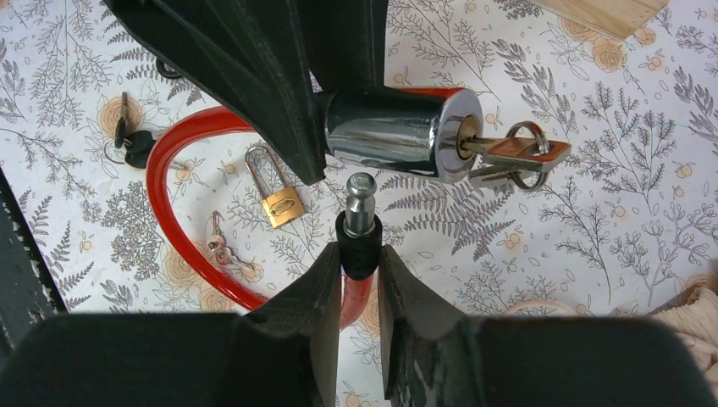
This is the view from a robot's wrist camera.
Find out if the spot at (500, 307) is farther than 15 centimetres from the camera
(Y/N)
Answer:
Y
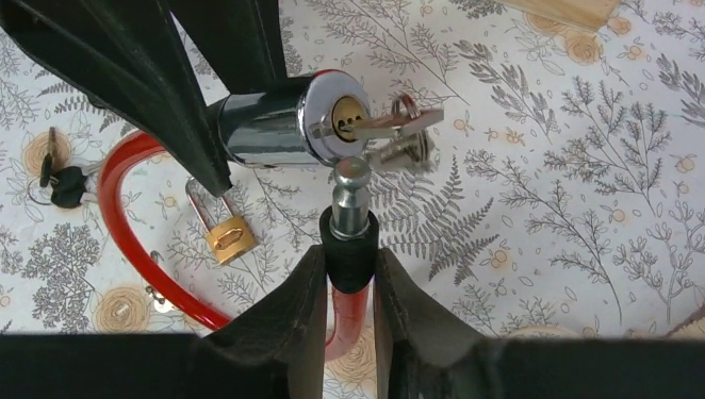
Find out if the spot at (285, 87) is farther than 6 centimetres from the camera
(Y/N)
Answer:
Y
